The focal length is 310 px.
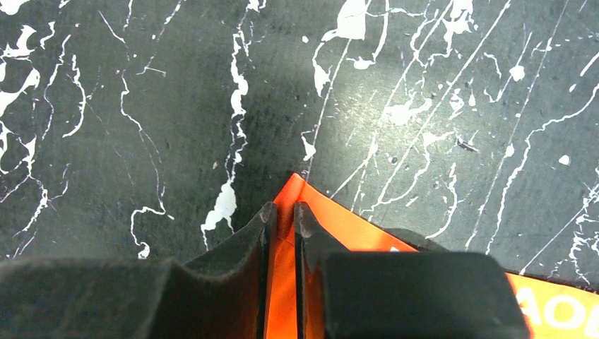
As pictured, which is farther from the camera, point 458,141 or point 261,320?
point 458,141

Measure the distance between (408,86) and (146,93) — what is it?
12.5 cm

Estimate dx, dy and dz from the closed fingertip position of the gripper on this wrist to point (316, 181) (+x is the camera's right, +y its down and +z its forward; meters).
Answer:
(0.016, -0.013, 0.003)

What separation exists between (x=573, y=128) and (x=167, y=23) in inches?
7.76

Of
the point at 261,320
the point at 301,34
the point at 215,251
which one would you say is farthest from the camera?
the point at 301,34

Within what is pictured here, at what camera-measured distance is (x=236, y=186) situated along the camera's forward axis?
0.505 feet

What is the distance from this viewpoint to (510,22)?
13.6 cm

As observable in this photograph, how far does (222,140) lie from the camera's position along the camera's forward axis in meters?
0.150

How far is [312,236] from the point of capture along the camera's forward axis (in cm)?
9.8

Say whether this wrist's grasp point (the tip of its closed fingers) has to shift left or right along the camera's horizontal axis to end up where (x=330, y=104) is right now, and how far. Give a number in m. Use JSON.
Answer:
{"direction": "right", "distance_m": 0.022}

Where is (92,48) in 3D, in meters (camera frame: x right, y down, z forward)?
(-0.099, -0.059, 0.144)

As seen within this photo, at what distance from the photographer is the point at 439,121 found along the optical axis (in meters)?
0.145

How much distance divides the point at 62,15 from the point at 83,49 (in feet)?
0.057

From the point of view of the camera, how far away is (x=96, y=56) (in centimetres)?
14.5

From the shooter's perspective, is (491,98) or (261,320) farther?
(491,98)

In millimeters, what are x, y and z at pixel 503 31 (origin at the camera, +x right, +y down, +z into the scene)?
(92, -64, 137)

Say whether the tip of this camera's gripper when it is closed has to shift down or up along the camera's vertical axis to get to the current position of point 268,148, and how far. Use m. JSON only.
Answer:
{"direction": "up", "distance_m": 0.029}

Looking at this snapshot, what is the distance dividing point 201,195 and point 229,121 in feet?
0.132

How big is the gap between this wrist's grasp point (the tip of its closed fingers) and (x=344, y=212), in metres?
0.030

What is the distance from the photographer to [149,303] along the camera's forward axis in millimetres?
34

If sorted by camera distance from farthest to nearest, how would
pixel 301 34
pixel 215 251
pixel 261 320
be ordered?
1. pixel 301 34
2. pixel 261 320
3. pixel 215 251

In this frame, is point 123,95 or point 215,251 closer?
point 215,251

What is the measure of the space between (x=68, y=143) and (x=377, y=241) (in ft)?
0.537

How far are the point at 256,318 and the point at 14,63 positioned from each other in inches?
6.56

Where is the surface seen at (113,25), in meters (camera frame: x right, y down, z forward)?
(-0.088, -0.069, 0.142)

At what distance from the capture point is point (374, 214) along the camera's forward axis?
0.506ft

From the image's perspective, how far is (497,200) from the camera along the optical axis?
15.1 centimetres
